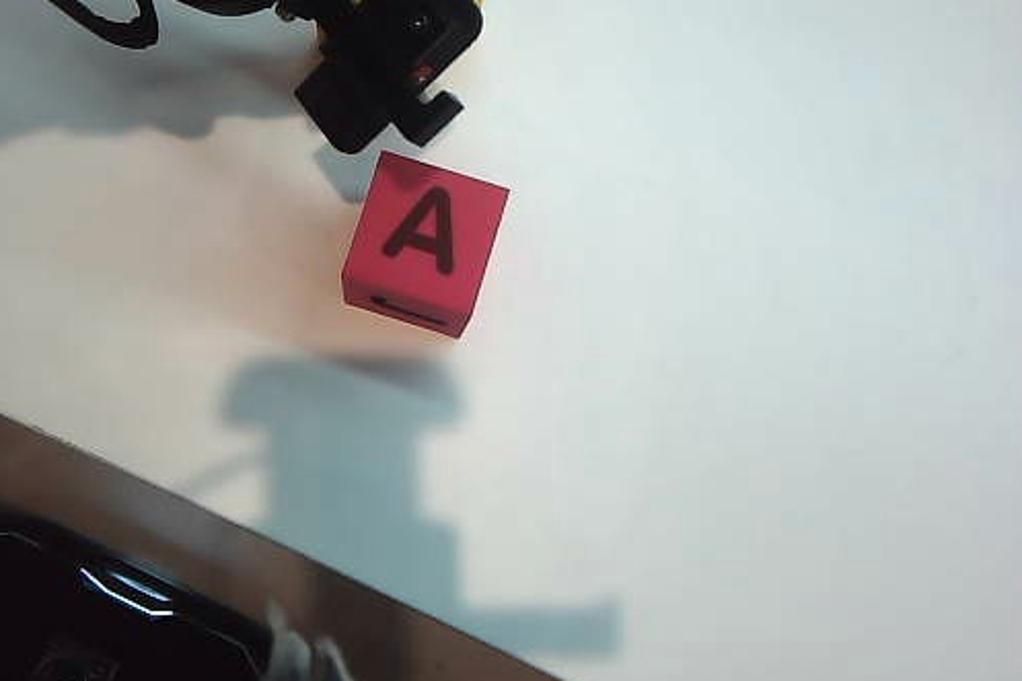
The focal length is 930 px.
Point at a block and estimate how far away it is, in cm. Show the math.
Pixel: (424, 235)
Opposite edges: (359, 225), (486, 264)
Span in pixels = sqrt((486 - 359)^2 + (264 - 225)^2) = 133 px
Physical span: about 4.9 cm
Depth = focal length * physical span / span in pixels = 930 * 4.9 / 133 = 34.3 cm
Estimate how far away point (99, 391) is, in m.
0.38
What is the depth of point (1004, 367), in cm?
39.2
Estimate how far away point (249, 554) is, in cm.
109.0
